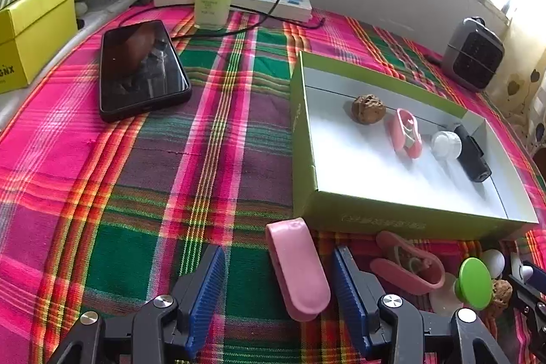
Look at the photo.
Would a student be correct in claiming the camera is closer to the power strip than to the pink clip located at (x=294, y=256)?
no
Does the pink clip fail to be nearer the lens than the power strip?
no
